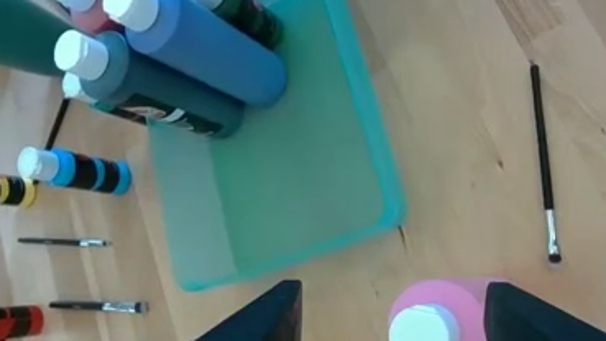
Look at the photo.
true distance the pink bottle located at (434, 333) to the spot at pixel (385, 294) - 184 millimetres
the spot at pixel (46, 317) to the spot at pixel (353, 72) straight line - 422 millimetres
true distance the spot at pixel (552, 231) to the spot at pixel (48, 259) - 515 millimetres
real distance the spot at pixel (462, 192) to the spot at pixel (252, 79) - 191 millimetres
range to the spot at pixel (353, 72) - 445 millimetres
the pink bottle located at (434, 333) depth - 218 millimetres
depth of the spot at pixel (385, 294) - 400 millimetres
